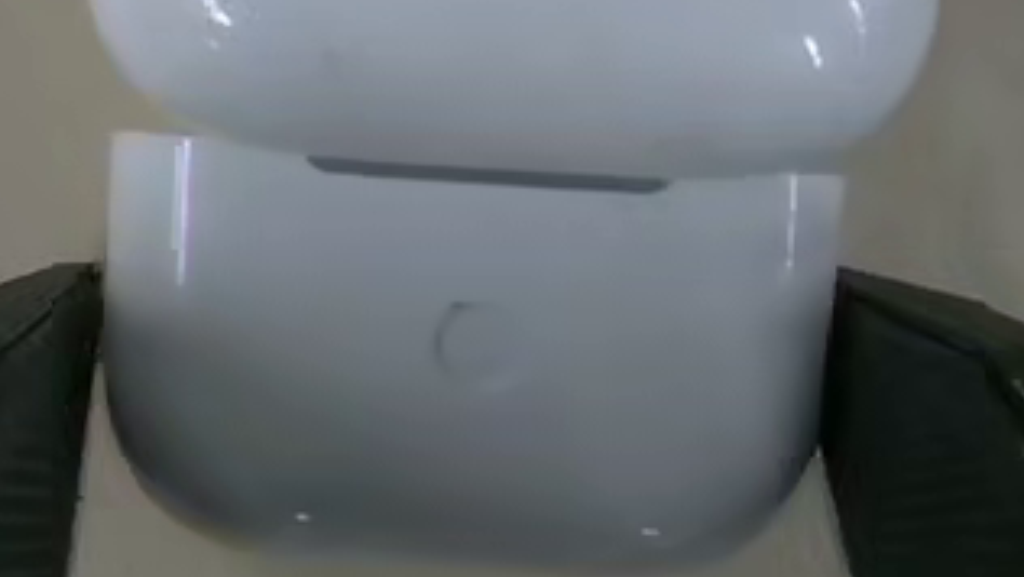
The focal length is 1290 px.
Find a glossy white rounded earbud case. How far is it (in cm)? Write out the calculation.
Position in the image: (474, 293)
Endpoints: (114, 173), (836, 207)
Span in pixels = √((836 − 114)² + (207 − 173)²) = 723 px
Physical span ≈ 4.9 cm
Distance from the camera = focal length × physical span ÷ span in pixels = 1290 × 4.9 ÷ 723 = 8.7 cm
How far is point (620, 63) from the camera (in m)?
0.076
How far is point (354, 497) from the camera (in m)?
0.088
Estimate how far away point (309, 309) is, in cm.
8.7
